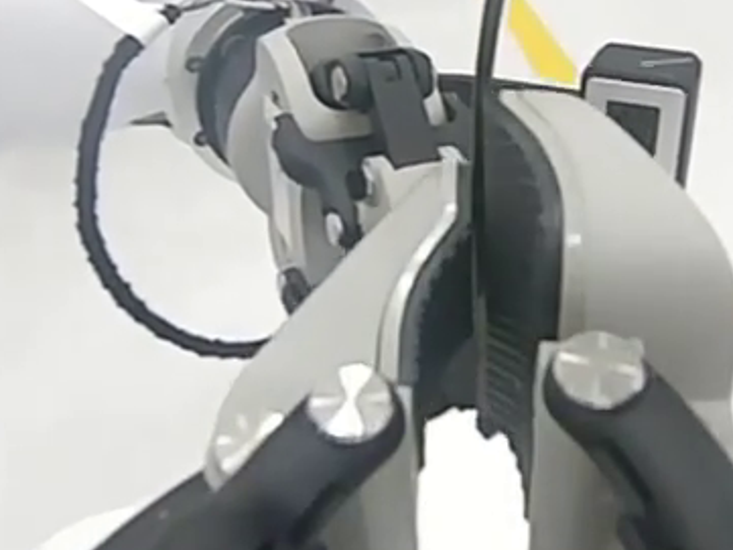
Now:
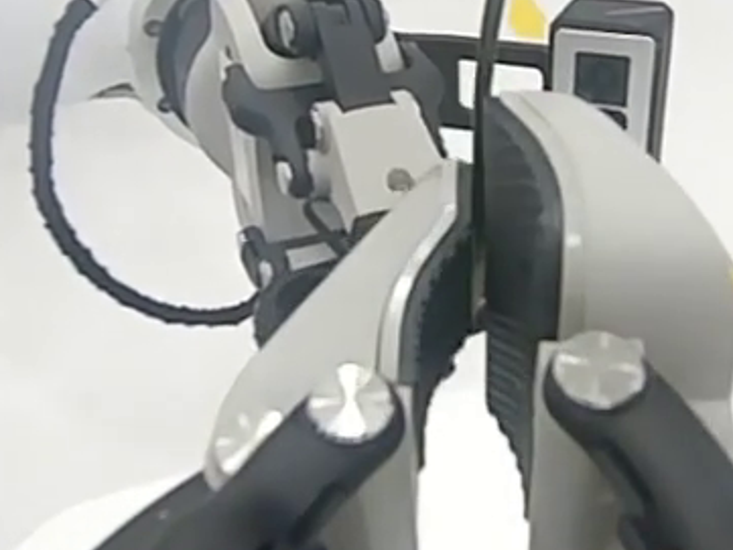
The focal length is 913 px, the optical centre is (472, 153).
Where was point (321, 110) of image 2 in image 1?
[373, 165]
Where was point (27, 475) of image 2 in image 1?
[22, 478]
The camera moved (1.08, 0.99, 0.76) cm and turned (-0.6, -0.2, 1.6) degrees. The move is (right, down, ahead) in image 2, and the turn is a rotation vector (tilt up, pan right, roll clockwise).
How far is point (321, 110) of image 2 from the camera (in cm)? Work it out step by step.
In image 1: (373, 165)
Lens distortion: small
Without the rotation = (373, 165) rotated by (0.6, 0.2, -1.6) degrees = (376, 158)
Shift in x = 376 - 321 = 55 px
Pixels from centre = 376 - 472 = -96 px
Depth = (focal length × move right - pixels from centre × move ahead) / shift = (913 × 1.08 - (-96) × 0.76) / 55 = (986.04 - (-72.96)) / 55 = 1059 / 55 = 19.3 cm
